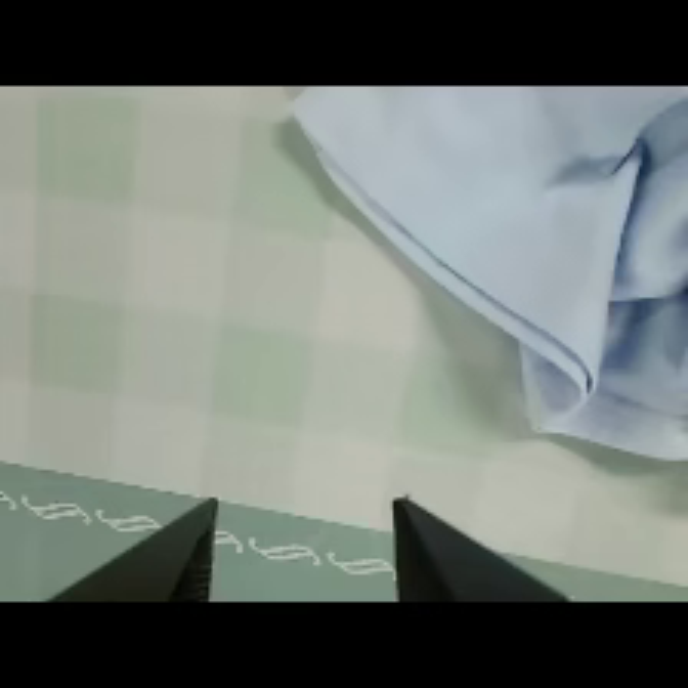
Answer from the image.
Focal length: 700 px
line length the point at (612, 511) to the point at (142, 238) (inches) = 9
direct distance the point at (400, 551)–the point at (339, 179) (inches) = 6
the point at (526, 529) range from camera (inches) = 12
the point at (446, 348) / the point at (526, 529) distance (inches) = 4
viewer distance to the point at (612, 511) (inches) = 12
